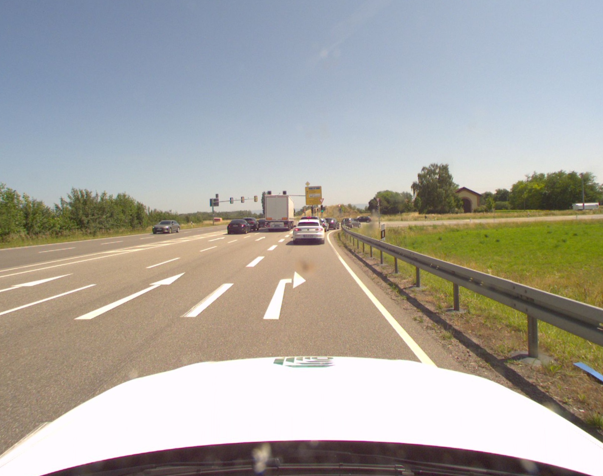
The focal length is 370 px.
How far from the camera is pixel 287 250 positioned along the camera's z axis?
1733 cm

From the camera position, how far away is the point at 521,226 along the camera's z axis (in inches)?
2304

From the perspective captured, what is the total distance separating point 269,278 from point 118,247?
1512 centimetres

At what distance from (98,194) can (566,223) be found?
224 feet

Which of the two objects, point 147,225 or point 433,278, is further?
point 147,225

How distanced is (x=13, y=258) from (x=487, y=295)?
18.1 meters

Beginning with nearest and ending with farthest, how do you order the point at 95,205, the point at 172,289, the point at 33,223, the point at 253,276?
the point at 172,289, the point at 253,276, the point at 33,223, the point at 95,205

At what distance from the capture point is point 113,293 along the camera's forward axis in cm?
781

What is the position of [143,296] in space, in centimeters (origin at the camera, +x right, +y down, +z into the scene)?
(-317, 115, 739)

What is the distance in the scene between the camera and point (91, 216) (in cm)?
3610

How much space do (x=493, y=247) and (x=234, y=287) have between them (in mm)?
30577

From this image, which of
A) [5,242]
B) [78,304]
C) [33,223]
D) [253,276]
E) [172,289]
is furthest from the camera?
[33,223]

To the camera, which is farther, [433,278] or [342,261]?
[342,261]

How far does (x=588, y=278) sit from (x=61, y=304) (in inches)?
766

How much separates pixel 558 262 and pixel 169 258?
75.8 ft

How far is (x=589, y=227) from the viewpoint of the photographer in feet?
167

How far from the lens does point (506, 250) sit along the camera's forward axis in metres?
30.3

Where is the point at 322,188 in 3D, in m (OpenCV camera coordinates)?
(3.53, -8.21, 60.14)

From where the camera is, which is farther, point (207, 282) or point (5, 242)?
point (5, 242)

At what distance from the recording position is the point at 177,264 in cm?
1269

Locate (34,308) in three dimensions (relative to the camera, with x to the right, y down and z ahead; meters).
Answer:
(-4.72, 1.23, 6.52)

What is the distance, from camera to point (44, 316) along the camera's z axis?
605 cm

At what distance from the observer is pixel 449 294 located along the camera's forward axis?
663cm
